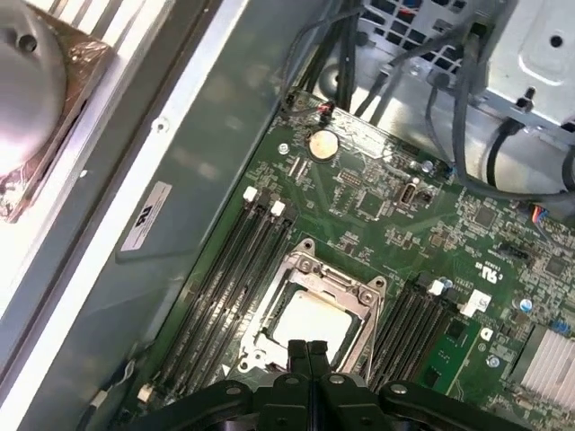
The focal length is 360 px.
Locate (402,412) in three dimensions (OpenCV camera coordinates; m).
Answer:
(0.034, 0.056, 0.103)

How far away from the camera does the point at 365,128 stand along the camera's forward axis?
0.250 meters

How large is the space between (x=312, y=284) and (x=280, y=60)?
0.141 m

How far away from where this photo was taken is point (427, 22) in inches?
8.74

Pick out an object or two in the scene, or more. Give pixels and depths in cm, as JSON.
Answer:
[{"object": "flat-lying cover", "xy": [346, 285], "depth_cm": 24.0}, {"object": "cpu", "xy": [313, 318], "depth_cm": 23.7}]

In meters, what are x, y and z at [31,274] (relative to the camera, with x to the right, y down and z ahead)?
(-0.071, 0.015, 0.099)

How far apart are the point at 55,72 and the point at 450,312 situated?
0.330 metres

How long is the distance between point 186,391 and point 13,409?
0.156m

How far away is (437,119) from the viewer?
0.263m

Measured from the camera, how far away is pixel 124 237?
4.16 inches

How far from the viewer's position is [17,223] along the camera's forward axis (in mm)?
277

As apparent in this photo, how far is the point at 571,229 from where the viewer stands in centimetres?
24.4

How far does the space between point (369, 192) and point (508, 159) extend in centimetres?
10.9

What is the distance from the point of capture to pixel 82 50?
27.4 cm

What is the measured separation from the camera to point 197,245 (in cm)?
23.5

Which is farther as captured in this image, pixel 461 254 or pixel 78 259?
pixel 461 254
